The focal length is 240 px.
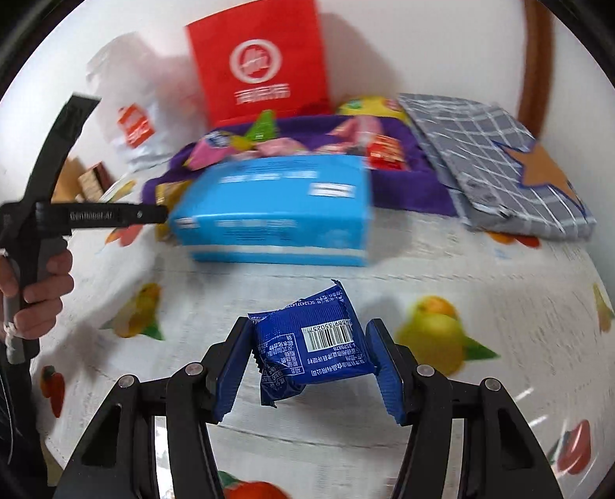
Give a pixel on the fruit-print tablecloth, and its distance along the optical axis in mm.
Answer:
(442,269), 173 mm

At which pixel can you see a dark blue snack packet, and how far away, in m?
(313,347), 0.097 m

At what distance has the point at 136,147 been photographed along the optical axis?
0.391 meters

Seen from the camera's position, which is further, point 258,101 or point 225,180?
point 258,101

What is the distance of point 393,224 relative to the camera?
0.704 feet

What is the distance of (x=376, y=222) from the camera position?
21.8cm

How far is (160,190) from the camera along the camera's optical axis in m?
0.247

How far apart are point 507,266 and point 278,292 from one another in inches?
8.02

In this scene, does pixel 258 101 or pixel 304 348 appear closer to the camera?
pixel 304 348

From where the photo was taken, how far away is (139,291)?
0.194m

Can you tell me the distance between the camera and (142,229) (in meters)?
0.266

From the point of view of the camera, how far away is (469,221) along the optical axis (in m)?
0.190

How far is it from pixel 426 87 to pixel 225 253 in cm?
50.2

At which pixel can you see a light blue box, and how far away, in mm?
(274, 214), 155 mm

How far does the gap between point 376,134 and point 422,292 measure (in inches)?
7.85

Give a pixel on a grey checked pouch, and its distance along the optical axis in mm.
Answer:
(493,159), 251 mm

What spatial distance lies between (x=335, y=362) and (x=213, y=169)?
0.199 metres

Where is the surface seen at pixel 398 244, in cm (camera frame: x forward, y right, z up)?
(19.7, 7.8, 0.5)

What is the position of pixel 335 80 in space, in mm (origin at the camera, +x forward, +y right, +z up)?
(407, 55, 350)

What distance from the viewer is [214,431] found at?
107 millimetres

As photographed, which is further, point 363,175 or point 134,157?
point 134,157
